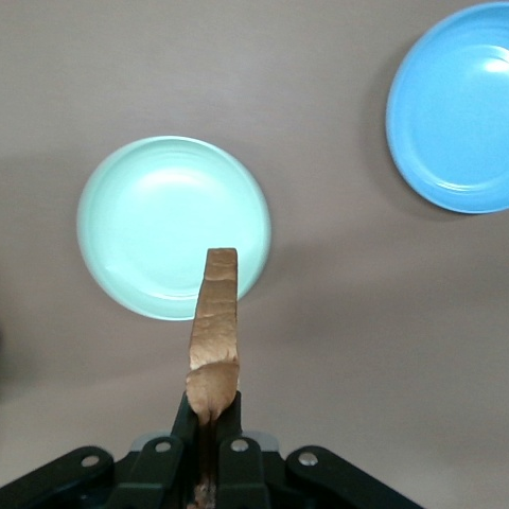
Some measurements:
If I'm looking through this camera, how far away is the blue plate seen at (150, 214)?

approx. 45.1 cm

